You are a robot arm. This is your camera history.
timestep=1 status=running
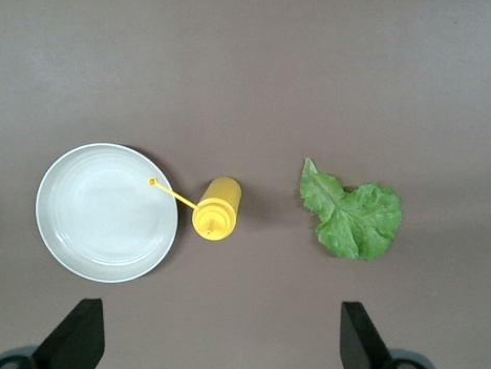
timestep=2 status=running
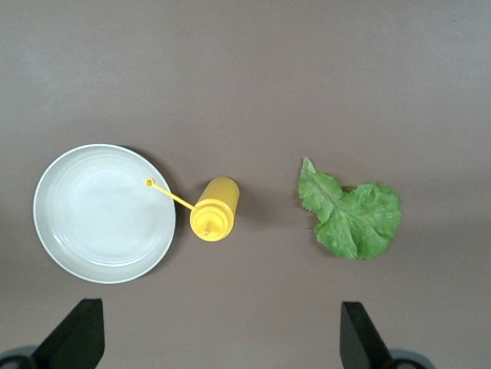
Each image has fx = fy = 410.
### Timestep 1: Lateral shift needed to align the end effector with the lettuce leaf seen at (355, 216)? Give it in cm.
Should be 15.7 cm right.

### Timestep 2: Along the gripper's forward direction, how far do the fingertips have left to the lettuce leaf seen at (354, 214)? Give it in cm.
Close to 39.3 cm.

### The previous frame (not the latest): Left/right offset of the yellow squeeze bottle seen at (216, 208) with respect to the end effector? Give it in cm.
For the yellow squeeze bottle seen at (216, 208): 2.5 cm left.

